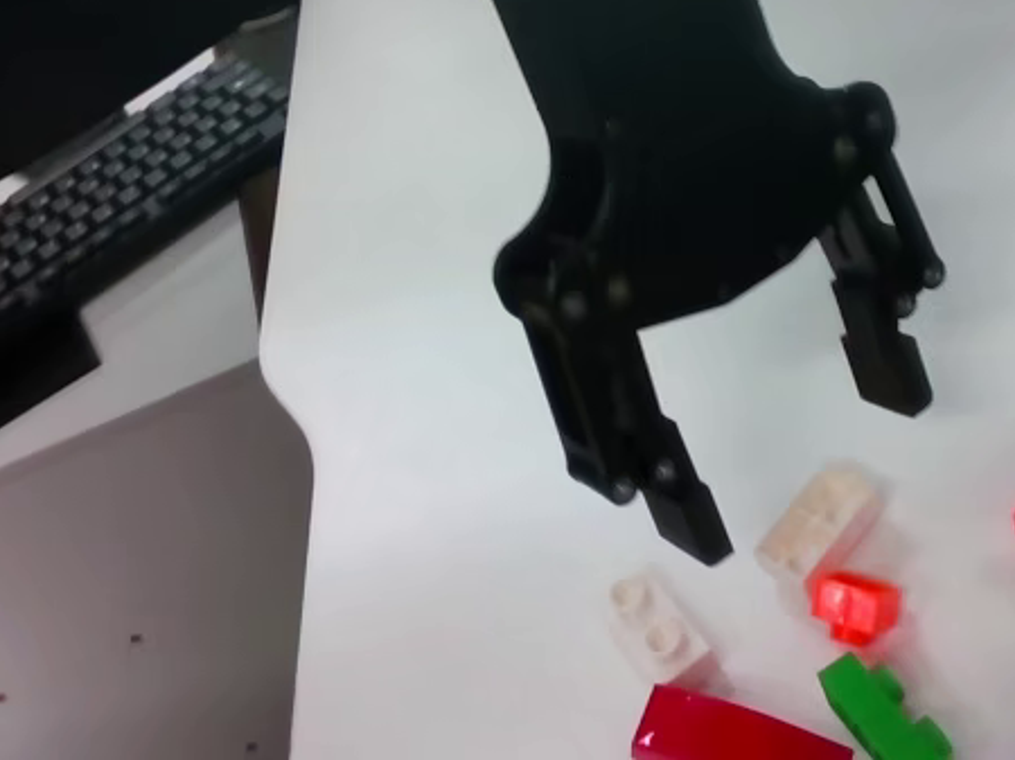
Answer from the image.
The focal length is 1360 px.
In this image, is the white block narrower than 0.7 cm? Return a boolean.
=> False
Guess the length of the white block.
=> It comes to about 3.3 cm.
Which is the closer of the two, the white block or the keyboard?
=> The white block, it seems.
